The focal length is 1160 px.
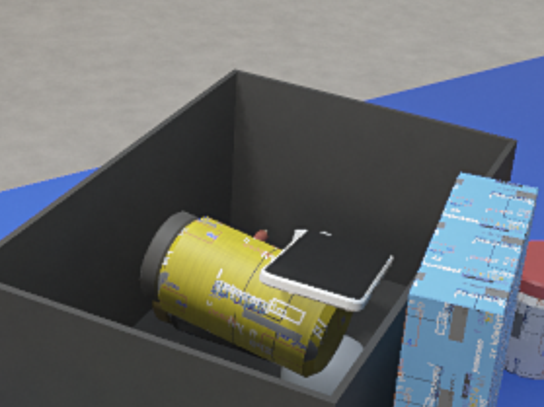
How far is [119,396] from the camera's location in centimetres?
71.7

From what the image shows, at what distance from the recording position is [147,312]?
0.991 meters

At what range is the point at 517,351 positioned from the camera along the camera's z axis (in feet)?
3.052

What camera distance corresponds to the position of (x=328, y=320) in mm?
781

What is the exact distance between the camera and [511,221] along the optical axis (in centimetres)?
71.3

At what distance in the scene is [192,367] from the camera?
26.71 inches

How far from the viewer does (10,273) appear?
30.80 inches

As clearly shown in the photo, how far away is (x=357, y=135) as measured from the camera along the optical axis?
3.287 feet
